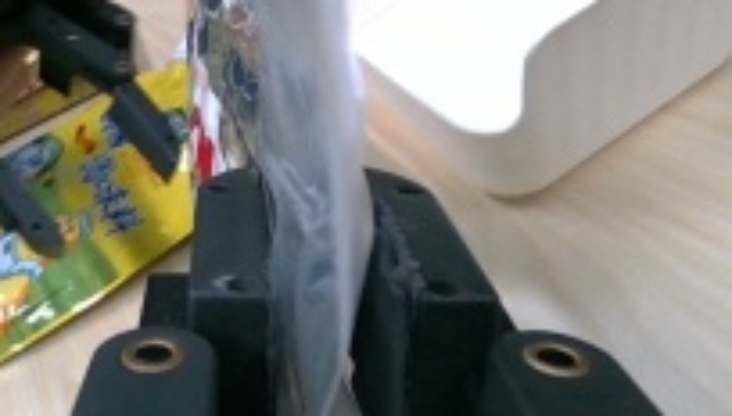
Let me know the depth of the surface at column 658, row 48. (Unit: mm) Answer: 311
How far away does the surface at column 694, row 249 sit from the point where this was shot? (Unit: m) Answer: 0.306
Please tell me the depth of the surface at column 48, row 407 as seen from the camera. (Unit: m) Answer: 0.328
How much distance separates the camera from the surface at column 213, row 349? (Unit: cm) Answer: 7.0
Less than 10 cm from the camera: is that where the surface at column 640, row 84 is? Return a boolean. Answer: false
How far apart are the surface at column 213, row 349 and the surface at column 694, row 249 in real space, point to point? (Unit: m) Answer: 0.269
